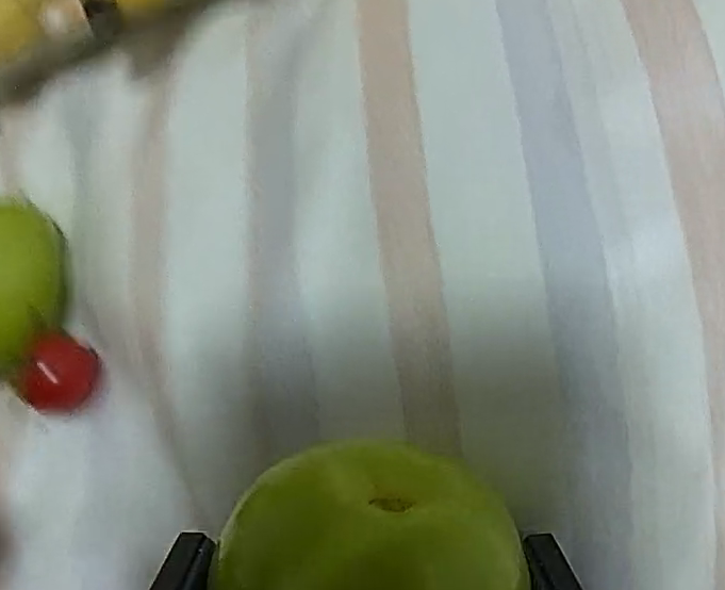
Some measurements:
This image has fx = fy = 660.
**Which is nearer to the camera, would you say: the spot at pixel (621, 414) or the spot at pixel (282, 527)?**
The spot at pixel (282, 527).

**Depth check: is the spot at pixel (717, 276) in front of the spot at pixel (187, 206) from the camera's point of view? (yes/no)**
Yes.

**What's the distance to the spot at pixel (39, 130) from the camera position?**
Approx. 205 mm.

**Pick the farther one: the spot at pixel (348, 257) or the spot at pixel (684, 568).**
The spot at pixel (348, 257).

**What's the spatial distance between the spot at pixel (282, 527) and the spot at pixel (717, 276)?**
Approx. 85 mm.

